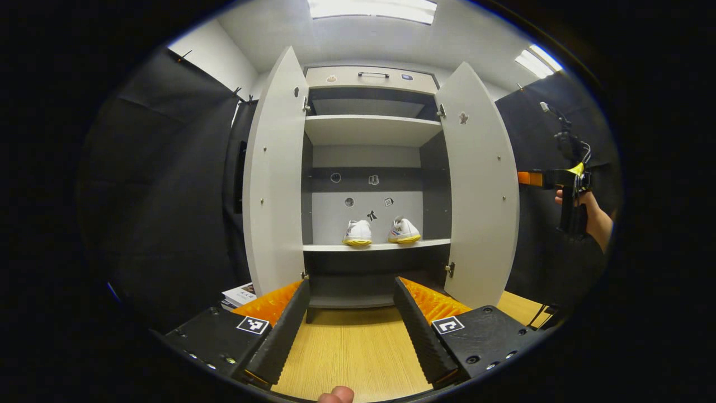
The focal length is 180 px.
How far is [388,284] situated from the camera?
1.891ft

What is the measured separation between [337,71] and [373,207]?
654 mm

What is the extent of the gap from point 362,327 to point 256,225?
1.621 feet

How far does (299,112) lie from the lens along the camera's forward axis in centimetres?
44.1

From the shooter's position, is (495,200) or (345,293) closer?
(495,200)

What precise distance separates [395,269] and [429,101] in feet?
2.648

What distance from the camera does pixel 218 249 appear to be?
2.323 ft

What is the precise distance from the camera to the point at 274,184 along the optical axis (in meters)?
0.327

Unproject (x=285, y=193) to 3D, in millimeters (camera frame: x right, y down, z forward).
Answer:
(-165, -24, 386)

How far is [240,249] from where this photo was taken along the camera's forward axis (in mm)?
812

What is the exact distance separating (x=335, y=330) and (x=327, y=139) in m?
0.797

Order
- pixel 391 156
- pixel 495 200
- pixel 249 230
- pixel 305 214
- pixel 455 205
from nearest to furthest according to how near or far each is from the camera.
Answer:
pixel 249 230 < pixel 495 200 < pixel 455 205 < pixel 305 214 < pixel 391 156

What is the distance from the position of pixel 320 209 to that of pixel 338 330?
1.769 ft

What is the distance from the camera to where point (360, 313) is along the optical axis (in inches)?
21.12

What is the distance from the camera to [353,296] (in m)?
0.492

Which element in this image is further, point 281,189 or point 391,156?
point 391,156

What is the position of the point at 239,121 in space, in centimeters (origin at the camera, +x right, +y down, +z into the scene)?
(-76.9, -60.3, 86.3)

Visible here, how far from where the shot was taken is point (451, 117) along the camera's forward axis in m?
0.432

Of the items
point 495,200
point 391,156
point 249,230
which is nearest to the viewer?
point 249,230

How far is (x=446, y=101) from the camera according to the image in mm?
431

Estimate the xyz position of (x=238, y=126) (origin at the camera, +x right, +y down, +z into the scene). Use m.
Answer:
(-0.759, -0.560, 0.860)

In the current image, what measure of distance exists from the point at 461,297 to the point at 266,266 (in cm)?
49.0
